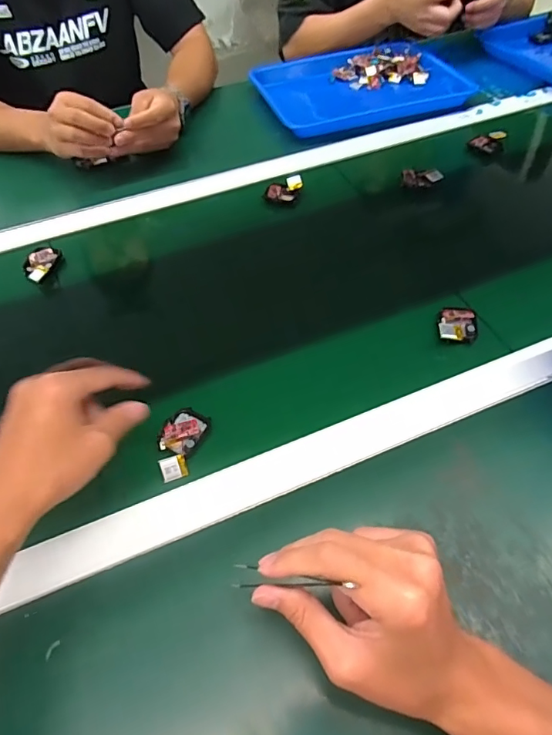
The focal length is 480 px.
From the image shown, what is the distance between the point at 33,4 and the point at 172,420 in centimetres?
79.5

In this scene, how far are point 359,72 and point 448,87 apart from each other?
156 millimetres

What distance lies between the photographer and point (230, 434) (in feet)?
1.519

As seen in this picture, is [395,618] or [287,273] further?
[287,273]

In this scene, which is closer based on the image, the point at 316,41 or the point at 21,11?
the point at 21,11

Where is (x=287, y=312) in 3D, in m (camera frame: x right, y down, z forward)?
(0.016, -0.078, 0.678)

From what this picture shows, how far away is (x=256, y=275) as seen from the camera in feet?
2.181

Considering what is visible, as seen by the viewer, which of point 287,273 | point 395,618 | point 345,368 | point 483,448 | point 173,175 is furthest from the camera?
point 173,175

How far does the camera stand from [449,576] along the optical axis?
0.356m

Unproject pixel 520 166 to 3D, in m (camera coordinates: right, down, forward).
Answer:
(1.147, -0.941, 2.248)

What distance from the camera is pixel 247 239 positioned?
25.70 inches

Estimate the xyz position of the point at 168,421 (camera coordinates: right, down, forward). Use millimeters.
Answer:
(-98, 49, 437)

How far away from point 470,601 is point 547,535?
0.274 ft

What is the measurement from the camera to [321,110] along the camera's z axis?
0.845m

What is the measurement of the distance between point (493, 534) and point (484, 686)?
124mm

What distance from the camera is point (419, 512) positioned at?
0.379 metres

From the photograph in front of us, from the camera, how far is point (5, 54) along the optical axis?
81.6 centimetres

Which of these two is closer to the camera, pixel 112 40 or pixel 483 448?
pixel 483 448

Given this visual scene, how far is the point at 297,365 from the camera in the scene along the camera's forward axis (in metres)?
0.521

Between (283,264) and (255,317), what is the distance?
3.24 inches

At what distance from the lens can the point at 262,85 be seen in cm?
81.5

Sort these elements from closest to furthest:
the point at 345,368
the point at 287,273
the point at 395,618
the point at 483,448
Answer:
the point at 395,618 → the point at 483,448 → the point at 345,368 → the point at 287,273

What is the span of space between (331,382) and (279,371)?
0.194 ft
